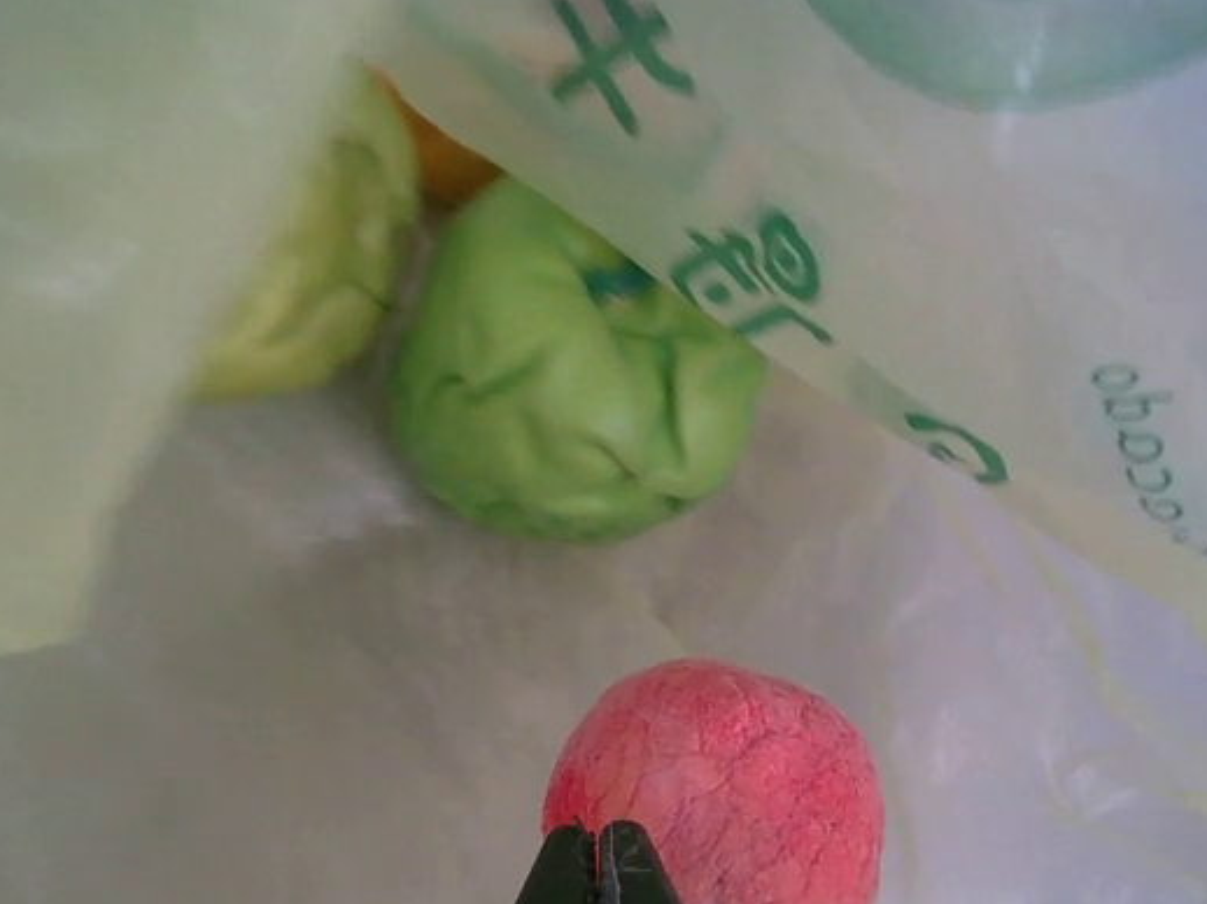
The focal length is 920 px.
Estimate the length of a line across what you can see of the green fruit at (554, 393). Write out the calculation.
Actual size ≈ 5.8 cm
Opposite edges: (419, 298), (701, 497)
Size in the image = √((701 - 419)² + (497 - 298)²) = 345 px
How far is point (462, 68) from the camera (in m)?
0.122
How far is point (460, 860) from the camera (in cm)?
17.1
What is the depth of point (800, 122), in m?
0.095
